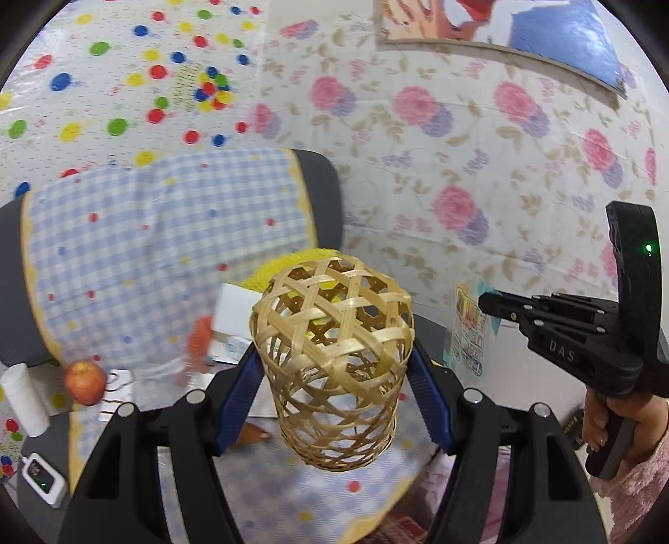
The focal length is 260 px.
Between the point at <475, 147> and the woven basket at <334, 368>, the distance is 62cm.
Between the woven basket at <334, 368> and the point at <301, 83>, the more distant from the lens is the point at <301, 83>.
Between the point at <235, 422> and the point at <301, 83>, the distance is 83cm.
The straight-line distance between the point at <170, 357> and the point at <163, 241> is 21cm.
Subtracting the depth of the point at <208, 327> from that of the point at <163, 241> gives -6cm.
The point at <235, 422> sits 7cm from the camera.
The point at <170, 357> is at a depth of 39cm.
